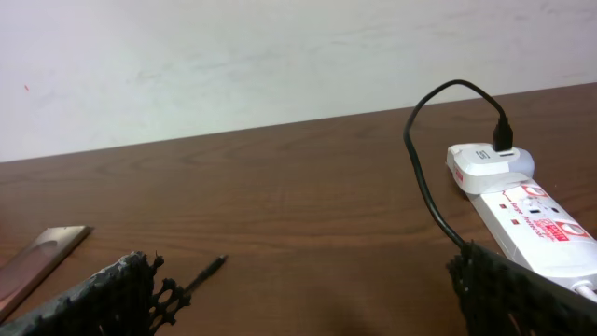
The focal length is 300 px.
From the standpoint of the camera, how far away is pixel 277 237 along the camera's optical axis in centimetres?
34.9

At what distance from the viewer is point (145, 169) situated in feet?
1.890

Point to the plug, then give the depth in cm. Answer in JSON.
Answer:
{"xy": [212, 267], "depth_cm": 32.4}

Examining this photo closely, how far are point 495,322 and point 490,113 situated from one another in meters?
0.521

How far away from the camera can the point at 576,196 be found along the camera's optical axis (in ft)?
1.020

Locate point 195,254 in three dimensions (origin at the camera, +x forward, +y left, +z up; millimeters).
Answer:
(352, 117, -102)

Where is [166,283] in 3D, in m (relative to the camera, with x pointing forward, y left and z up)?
(0.316, 0.136, -0.123)

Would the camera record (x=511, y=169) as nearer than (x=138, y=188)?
Yes

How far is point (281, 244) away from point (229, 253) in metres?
0.061

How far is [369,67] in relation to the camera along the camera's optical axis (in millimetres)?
553

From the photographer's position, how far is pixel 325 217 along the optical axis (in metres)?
0.363

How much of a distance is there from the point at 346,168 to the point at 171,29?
41.1 centimetres

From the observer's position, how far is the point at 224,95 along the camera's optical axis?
60.7 centimetres

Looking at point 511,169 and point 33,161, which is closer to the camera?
point 511,169

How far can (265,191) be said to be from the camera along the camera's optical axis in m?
0.432

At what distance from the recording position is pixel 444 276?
265 millimetres

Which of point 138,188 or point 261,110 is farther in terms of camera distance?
point 261,110

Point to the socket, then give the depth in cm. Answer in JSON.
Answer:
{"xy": [527, 215], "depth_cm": 26.9}

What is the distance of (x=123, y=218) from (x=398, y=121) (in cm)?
47.4
